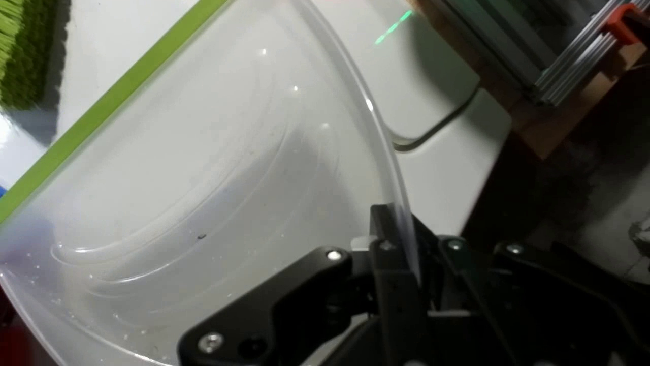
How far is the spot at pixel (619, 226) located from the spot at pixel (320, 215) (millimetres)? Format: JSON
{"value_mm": 1596}
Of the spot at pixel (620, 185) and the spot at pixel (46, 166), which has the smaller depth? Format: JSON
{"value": "spot at pixel (46, 166)"}
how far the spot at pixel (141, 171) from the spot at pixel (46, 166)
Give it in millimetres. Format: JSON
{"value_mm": 44}
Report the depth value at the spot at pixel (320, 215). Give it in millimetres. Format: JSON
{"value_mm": 194}
